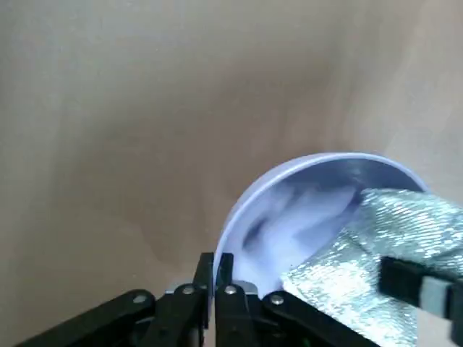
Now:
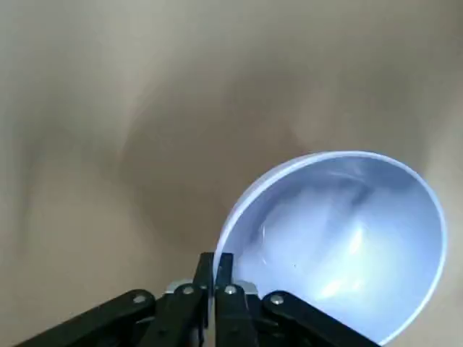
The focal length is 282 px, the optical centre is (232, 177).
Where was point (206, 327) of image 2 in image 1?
on the gripper
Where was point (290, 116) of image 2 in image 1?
[263, 50]
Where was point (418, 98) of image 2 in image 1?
[411, 41]
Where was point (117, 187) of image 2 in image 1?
[55, 124]
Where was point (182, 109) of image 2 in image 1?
[134, 32]
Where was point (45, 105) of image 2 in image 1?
out of view
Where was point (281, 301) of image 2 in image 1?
on the gripper
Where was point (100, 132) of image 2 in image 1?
[32, 53]
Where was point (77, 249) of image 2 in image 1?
[5, 196]
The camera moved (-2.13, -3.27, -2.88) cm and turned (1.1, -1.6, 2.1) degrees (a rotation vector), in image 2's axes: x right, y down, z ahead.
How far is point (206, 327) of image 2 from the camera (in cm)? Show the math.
In image 1: it moves with the camera, so can't triangulate
Depth ≈ 12.2 cm
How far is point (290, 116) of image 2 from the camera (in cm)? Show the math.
In image 1: (263, 50)
Lens distortion: small
Corrected for the turn = (263, 50) rotated by (-1.1, 1.6, -2.1) degrees = (266, 55)
Disparity in y = 55 − 116 = -61 px
Pixels from centre = 55 − 177 = -122 px
Depth = (focal length × move down − pixels from centre × move ahead) ÷ disparity = (282 × (-3.27) − (-122) × (-2.88)) ÷ (-61) = (-922.14 − 351.36) ÷ (-61) = -1273.5 ÷ (-61) = 20.9 cm
